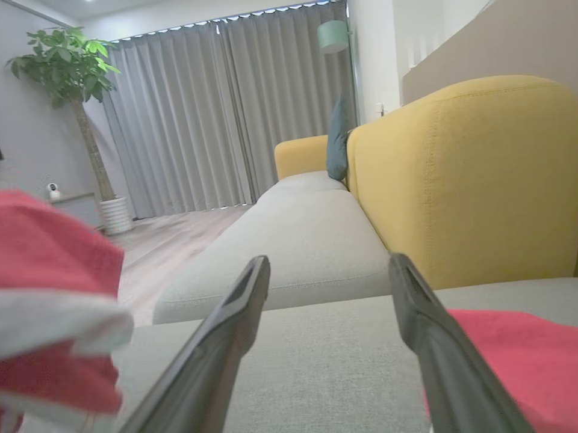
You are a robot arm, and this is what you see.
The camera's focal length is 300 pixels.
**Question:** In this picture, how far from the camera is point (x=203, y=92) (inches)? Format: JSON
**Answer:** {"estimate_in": 145.3}

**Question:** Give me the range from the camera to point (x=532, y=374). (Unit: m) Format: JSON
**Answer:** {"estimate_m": 0.191}

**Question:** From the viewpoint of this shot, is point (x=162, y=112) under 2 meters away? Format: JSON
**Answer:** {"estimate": false}

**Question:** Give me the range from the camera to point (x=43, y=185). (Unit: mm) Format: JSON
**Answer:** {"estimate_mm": 2879}

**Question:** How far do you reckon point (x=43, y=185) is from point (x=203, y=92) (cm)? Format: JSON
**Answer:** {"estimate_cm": 186.1}

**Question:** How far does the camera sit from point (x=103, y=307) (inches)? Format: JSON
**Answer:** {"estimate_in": 6.7}

